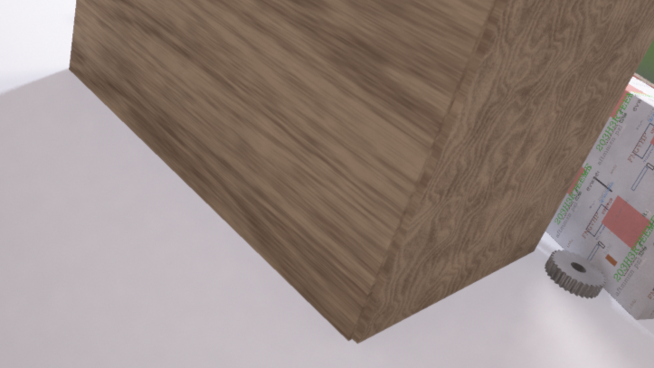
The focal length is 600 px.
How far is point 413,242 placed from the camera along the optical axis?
0.33 m

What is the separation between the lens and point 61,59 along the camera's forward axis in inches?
21.93

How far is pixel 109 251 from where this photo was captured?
35.5 centimetres

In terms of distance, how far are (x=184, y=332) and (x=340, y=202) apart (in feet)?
0.35

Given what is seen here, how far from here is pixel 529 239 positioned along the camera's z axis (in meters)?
0.48

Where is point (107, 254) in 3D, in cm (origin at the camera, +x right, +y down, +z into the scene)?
(-12.6, 4.0, 35.2)

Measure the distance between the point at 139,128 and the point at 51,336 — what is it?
0.709 ft

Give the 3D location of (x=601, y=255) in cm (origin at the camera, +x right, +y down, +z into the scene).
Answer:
(22.8, 6.0, 49.4)

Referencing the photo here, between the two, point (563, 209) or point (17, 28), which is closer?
point (563, 209)

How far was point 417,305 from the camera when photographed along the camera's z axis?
0.38 metres

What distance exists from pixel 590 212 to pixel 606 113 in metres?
0.10

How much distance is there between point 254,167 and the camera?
38.4cm

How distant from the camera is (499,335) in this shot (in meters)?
0.39

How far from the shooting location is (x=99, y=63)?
0.50 metres

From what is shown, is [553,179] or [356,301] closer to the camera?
[356,301]

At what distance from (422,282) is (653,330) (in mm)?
220

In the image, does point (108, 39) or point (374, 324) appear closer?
point (374, 324)

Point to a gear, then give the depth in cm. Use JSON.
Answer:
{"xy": [574, 274], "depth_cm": 47.0}
